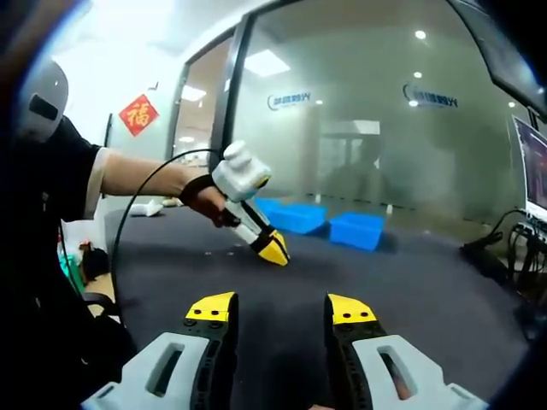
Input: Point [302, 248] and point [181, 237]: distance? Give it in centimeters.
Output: 26.2
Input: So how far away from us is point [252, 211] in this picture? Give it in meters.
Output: 0.299
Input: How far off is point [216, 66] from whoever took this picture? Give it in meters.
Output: 1.224
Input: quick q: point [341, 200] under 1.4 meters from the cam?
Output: Yes.
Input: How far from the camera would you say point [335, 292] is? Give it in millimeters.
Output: 208
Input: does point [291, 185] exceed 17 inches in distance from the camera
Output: Yes.
